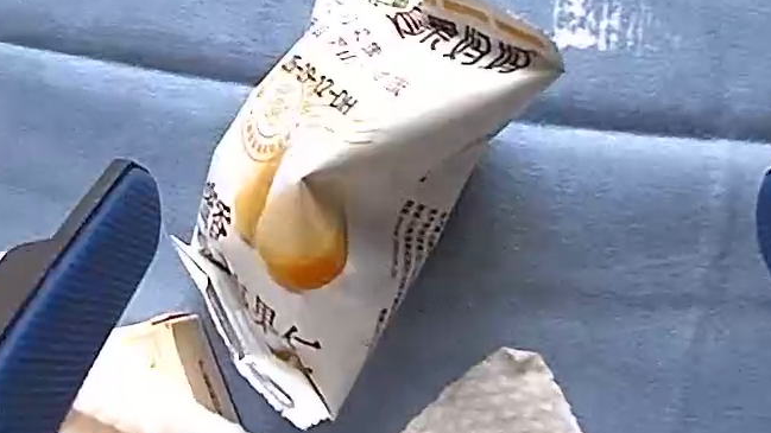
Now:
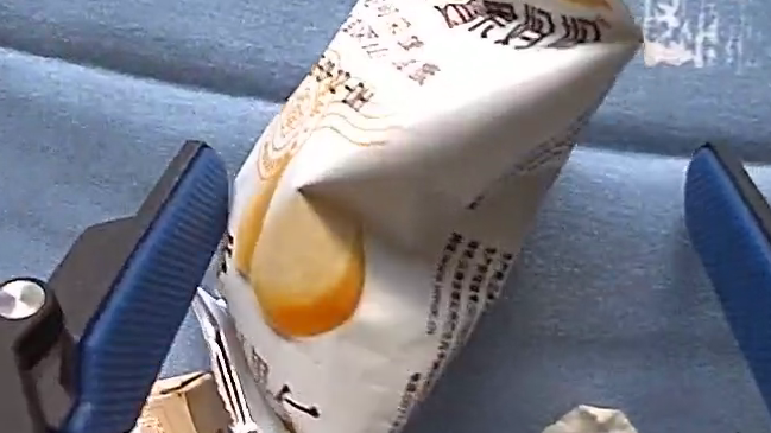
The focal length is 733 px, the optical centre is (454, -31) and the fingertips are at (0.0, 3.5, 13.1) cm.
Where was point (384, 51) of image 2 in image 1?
[355, 59]
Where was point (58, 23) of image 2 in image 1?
[83, 27]
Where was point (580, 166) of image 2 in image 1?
[500, 137]
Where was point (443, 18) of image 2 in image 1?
[394, 27]
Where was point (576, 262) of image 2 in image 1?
[497, 217]
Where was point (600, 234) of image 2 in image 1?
[515, 192]
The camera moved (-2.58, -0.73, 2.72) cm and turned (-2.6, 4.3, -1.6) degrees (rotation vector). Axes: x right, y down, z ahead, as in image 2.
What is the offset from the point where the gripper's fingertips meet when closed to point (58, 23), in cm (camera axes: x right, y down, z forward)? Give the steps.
Match in image 1: (83, 27)
Lens distortion: noticeable, but triangulation still works here
Without the rotation = (83, 27) rotated by (2.6, -4.3, 1.6) degrees = (11, -16)
Shift in x = 11 - 58 = -47 px
Pixels from centre = 11 - 454 = -443 px
Depth = (focal length · move right - pixels from centre · move ahead) / shift = (733 · (-2.58) - (-443) · 2.72) / (-47) = (-1891.14 - (-1204.96)) / (-47) = -686.18 / (-47) = 14.6 cm
Right of the camera ≈ -8.8 cm
Down from the camera ≈ 1.2 cm
Offset = (right, down, depth) - fingertips = (-8.8, 1.2, 14.6) - (0.0, 3.5, 13.1) = (-8.8, -2.3, 1.5) cm
Between the fingers? no
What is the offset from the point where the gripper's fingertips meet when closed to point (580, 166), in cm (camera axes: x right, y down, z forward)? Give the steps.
Match in image 1: (500, 137)
Lens distortion: small
Without the rotation = (500, 137) rotated by (2.6, -4.3, 1.6) degrees = (441, 103)
Shift in x = 441 - 580 = -139 px
Pixels from centre = 441 - 454 = -13 px
Depth = (focal length · move right - pixels from centre · move ahead) / shift = (733 · (-2.58) - (-13) · 2.72) / (-139) = (-1891.14 - (-35.36)) / (-139) = -1855.78 / (-139) = 13.4 cm
Right of the camera ≈ 2.4 cm
Down from the camera ≈ 3.7 cm
Offset = (right, down, depth) - fingertips = (2.4, 3.7, 13.4) - (0.0, 3.5, 13.1) = (2.4, 0.2, 0.3) cm
Between the fingers? maybe
